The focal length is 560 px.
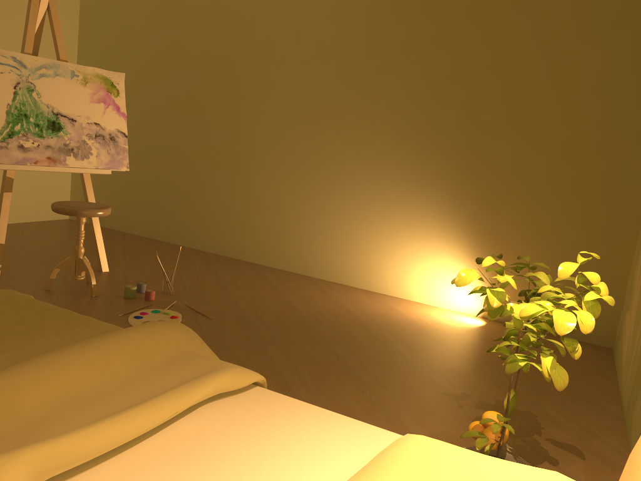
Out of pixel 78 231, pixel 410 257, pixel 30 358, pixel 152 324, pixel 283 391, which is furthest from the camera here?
pixel 410 257

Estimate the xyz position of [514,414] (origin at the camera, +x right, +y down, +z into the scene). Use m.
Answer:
(0.90, 0.81, 2.58)

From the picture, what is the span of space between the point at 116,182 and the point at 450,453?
16.7 feet

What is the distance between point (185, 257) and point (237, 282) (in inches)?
33.0

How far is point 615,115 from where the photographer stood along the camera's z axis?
3649mm

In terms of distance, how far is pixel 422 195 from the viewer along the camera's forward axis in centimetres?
424

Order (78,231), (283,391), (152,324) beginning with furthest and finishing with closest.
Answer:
1. (78,231)
2. (283,391)
3. (152,324)

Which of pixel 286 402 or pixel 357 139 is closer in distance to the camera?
pixel 286 402

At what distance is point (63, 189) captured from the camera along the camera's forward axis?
5751 millimetres

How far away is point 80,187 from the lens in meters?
5.77

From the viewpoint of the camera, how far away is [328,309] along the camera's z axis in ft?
12.6

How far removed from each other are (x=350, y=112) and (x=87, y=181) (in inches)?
80.3

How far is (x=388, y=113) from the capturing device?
4.30 meters

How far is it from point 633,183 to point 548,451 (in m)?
2.16

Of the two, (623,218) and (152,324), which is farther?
(623,218)

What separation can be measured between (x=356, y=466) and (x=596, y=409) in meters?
1.96

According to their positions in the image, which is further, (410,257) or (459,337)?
(410,257)

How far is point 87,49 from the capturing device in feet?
18.1

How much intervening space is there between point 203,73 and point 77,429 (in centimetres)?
432

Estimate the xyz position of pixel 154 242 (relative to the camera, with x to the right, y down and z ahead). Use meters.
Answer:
(-1.57, 0.02, 5.27)

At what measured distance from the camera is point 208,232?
5.13 m

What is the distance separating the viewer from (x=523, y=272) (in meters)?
3.99

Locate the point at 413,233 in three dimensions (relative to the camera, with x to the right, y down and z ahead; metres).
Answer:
(0.72, -0.06, 4.31)
